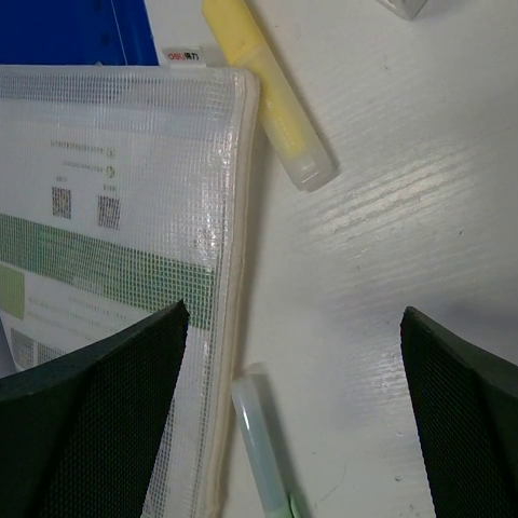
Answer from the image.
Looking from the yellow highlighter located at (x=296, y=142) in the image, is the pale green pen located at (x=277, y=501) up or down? down
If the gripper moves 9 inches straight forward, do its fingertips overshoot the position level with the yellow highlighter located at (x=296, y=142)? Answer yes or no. Yes.
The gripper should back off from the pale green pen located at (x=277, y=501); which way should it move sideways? right
